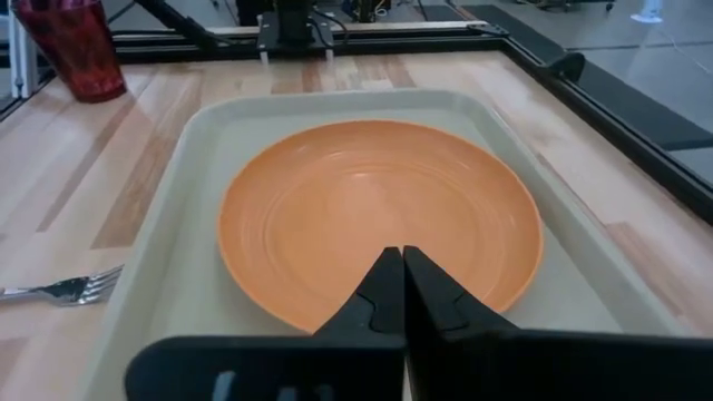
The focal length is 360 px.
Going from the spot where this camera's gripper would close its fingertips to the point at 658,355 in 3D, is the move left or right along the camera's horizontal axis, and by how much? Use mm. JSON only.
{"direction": "right", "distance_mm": 18}

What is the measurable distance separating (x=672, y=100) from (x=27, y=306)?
129.98 inches

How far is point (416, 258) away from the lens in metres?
0.10

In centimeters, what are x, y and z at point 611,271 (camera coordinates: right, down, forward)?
(18.3, 5.1, 26.8)

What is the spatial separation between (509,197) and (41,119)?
0.56m

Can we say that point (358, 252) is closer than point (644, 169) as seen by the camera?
Yes

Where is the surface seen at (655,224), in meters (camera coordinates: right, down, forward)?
(0.263, 0.019, 0.327)

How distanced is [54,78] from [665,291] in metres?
0.79

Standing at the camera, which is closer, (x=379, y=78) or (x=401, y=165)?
(x=401, y=165)

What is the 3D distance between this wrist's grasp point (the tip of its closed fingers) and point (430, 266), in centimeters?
2.0

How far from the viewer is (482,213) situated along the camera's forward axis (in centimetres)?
30.9

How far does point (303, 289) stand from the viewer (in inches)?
10.14

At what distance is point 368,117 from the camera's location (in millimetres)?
457

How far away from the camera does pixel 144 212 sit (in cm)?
33.2

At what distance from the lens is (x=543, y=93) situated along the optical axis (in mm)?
519

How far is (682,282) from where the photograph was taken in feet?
0.92

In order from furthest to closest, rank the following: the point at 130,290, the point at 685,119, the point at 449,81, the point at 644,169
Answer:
the point at 685,119
the point at 449,81
the point at 644,169
the point at 130,290

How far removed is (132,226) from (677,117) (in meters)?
3.00

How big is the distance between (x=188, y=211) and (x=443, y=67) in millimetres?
444

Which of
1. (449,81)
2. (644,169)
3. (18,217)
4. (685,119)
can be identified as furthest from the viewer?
(685,119)

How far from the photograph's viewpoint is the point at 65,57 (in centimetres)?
44.7

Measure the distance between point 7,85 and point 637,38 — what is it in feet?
14.42

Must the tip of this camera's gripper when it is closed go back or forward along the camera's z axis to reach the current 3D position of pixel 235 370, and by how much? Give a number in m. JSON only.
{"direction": "back", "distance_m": 0.074}

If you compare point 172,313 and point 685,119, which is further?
point 685,119

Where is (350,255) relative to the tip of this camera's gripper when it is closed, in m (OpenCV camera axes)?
(-0.022, 0.023, 0.177)

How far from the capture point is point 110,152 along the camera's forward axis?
40.4cm

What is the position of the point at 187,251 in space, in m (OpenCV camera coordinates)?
(-0.145, 0.040, 0.298)
